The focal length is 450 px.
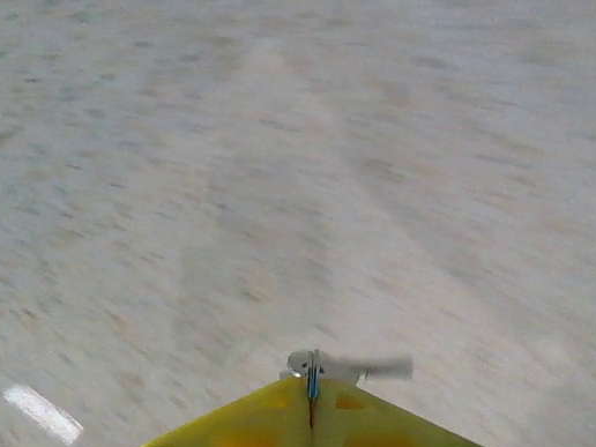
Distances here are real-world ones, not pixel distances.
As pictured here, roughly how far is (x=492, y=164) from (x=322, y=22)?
77 mm

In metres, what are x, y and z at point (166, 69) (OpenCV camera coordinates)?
(-0.043, -0.050, 0.148)

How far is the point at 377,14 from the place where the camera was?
15.3 centimetres

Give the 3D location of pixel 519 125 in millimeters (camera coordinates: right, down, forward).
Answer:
(80, -35, 161)

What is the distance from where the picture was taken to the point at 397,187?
0.159 m

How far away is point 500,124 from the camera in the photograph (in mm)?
160

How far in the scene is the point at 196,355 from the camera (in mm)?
157

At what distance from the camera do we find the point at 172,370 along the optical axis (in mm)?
156

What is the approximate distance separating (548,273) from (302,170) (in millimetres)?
101

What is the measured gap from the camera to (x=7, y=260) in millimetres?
148

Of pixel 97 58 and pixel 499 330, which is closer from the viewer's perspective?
pixel 97 58

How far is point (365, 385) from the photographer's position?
6.44 inches

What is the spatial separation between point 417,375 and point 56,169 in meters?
0.145

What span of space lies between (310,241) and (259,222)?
0.062ft

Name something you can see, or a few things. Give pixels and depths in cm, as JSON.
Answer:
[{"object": "key", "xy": [372, 367], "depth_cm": 16.3}, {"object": "table", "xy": [282, 136], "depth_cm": 15.3}]

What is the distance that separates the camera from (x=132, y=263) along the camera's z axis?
5.99 inches
